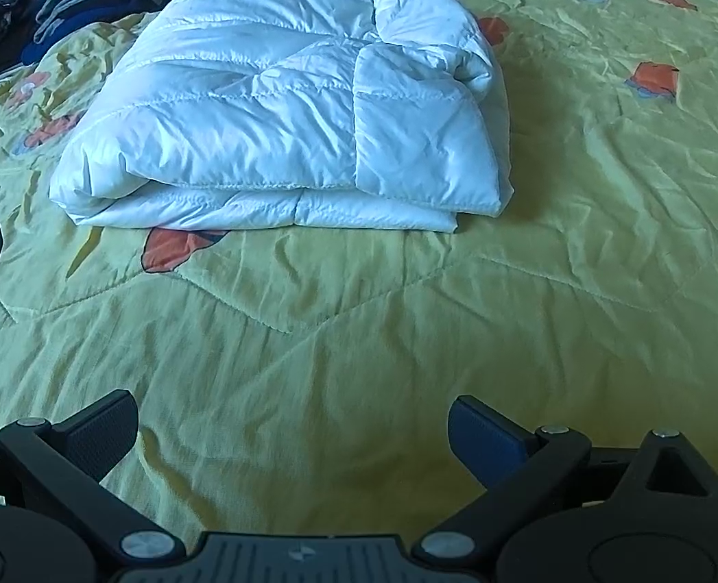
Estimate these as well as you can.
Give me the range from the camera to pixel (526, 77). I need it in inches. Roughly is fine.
15 in
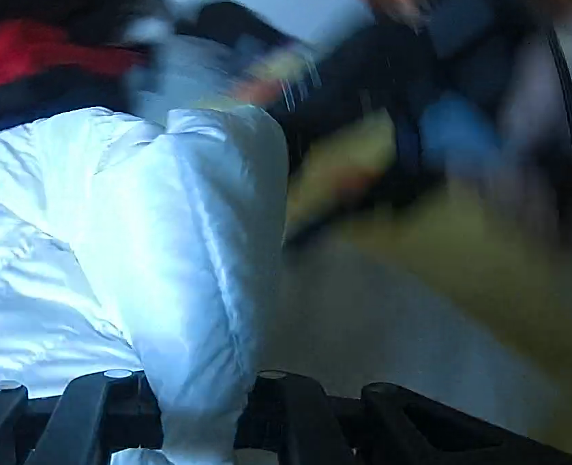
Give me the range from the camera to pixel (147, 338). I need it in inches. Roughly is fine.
4 in
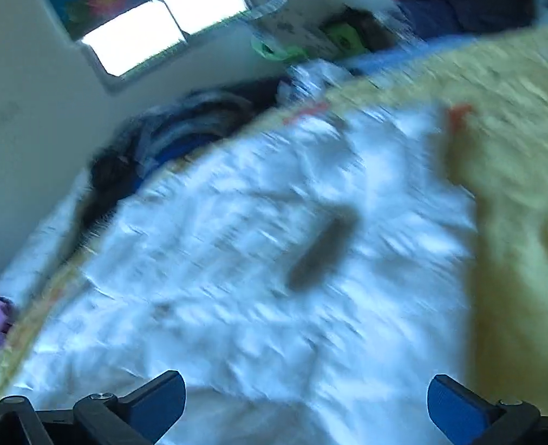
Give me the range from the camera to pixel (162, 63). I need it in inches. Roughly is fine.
86 in
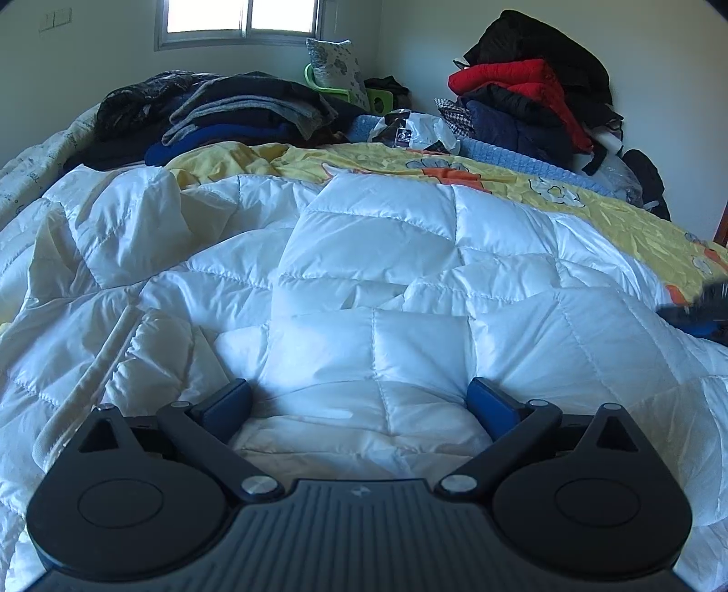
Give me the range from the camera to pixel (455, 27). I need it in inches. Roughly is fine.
63 in
